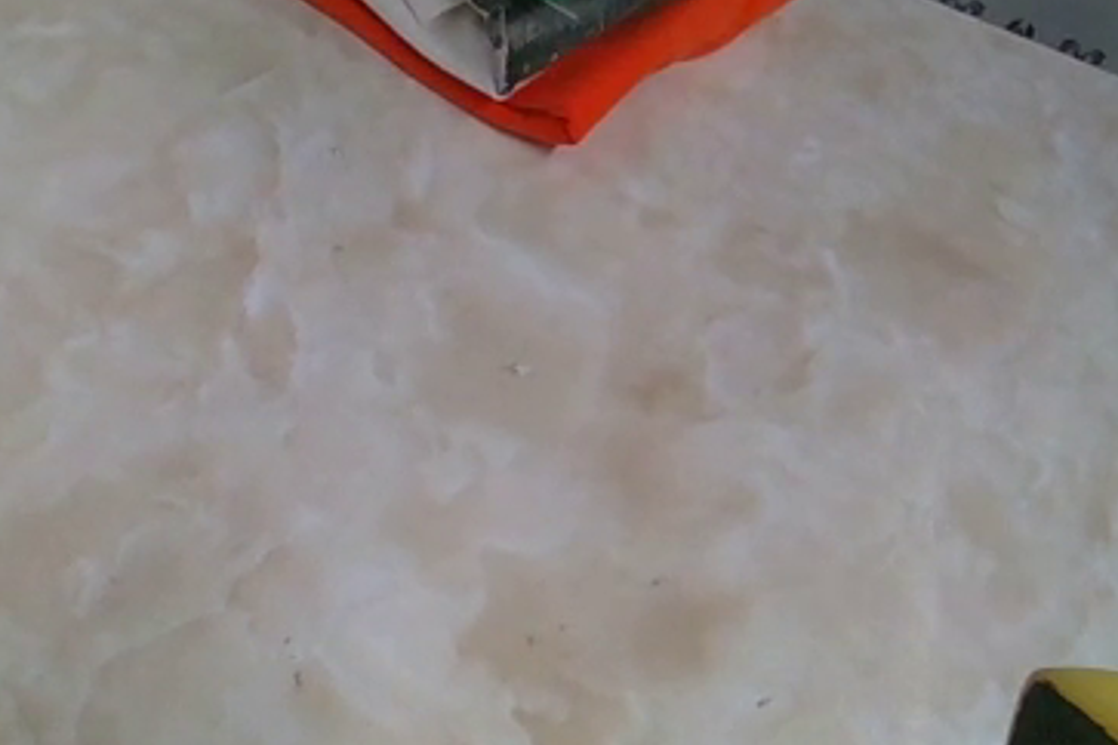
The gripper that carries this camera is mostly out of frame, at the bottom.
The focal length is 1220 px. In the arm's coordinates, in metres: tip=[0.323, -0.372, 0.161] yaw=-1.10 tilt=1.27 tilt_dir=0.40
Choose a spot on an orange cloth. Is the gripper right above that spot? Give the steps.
Orange cloth: at (642, 72)
Going straight down, the gripper lands: below the picture
Offset right in the picture ≈ 0.094 m
Offset up in the picture ≈ 0.280 m
Picture right, in the arm's axes = (cos(yaw), sin(yaw)) = (cos(-1.10), sin(-1.10)) = (0.454, -0.891)
Picture up, in the arm's axes = (-sin(yaw), cos(yaw)) = (0.891, 0.454)
Move = offset right × picture right + offset up × picture up = 0.094 × (0.454, -0.891) + 0.280 × (0.891, 0.454) = (0.292, 0.043) m
Goal = tip + move = (0.323, -0.372) + (0.292, 0.043) = (0.615, -0.329) m
Length of the move = √(0.292² + 0.043²) = 0.295 m
Lined up (within 0.02 m)? 0.295 ≥ 0.02, so no
